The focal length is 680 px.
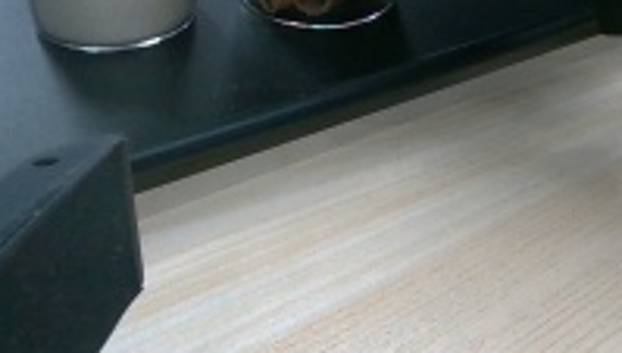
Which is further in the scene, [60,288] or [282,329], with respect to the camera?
[282,329]

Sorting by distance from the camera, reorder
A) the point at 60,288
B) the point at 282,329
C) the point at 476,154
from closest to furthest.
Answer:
the point at 60,288
the point at 282,329
the point at 476,154

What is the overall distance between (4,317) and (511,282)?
0.509ft

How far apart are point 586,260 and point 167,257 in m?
0.12

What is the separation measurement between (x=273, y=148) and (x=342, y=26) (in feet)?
0.27

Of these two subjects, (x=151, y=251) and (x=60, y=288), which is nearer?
(x=60, y=288)

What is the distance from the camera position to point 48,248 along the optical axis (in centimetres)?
7.7

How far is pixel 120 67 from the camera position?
27.2cm

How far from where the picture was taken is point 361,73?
27.0 cm

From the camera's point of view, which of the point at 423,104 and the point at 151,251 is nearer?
the point at 151,251

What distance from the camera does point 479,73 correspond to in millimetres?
289

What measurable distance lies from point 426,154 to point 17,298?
188mm

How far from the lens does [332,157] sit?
24.3 cm

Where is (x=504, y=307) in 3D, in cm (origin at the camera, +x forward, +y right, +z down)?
(18.9, 5.5, 3.7)

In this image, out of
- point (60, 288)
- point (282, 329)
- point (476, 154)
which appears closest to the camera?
point (60, 288)

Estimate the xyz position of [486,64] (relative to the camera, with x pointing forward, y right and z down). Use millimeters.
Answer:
(287, 77, -49)

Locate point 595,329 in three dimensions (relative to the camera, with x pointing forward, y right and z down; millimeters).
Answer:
(183, 78, 42)

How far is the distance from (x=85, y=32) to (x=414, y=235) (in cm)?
15.6

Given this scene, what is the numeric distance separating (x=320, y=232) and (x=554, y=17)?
0.17 meters

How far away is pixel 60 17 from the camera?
276 mm

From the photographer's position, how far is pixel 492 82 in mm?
283

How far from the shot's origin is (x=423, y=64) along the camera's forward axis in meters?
0.27

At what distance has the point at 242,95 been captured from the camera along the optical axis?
0.26 metres
